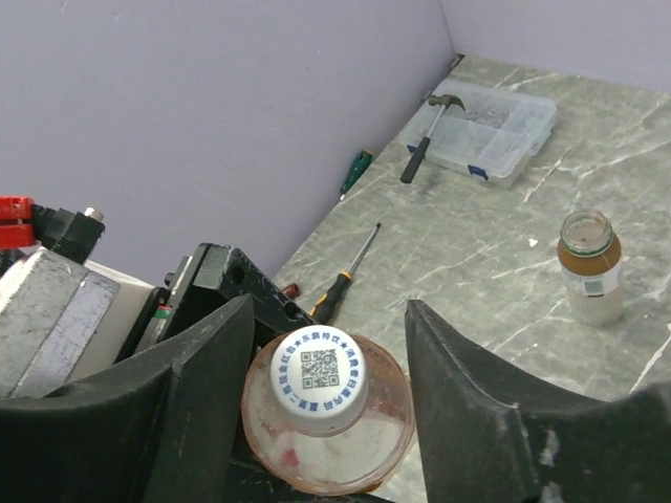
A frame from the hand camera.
<question>What depth does the camera see the spot at pixel [475, 339] at?
A) 21.8 inches
B) 11.8 inches
C) 6.3 inches</question>
<answer>A</answer>
<question>Judge whether the spot at pixel [525, 144] lies more than 10 inches away from the camera.
A) Yes
B) No</question>
<answer>A</answer>
<question>what depth is the spot at pixel [391, 55] at
A) 30.0 inches
B) 126.1 inches
C) 48.4 inches
D) 78.1 inches</question>
<answer>A</answer>
<question>Guess how far the spot at pixel [612, 152] is from the lens.
A) 3.7 inches
B) 22.9 inches
C) 6.8 inches
D) 12.5 inches</question>
<answer>B</answer>
<question>Tell me how far into the scene the spot at pixel [587, 335] sits, measured from the camera.
A) 9.8 inches
B) 19.4 inches
C) 5.0 inches
D) 38.3 inches</question>
<answer>B</answer>
<question>Along the viewing direction, how far away is the spot at pixel [500, 143]?
A) 51.6 inches
B) 24.9 inches</question>
<answer>B</answer>
<question>i need the depth for the spot at pixel [81, 53]
A) 20.0 inches
B) 62.8 inches
C) 35.5 inches</question>
<answer>A</answer>
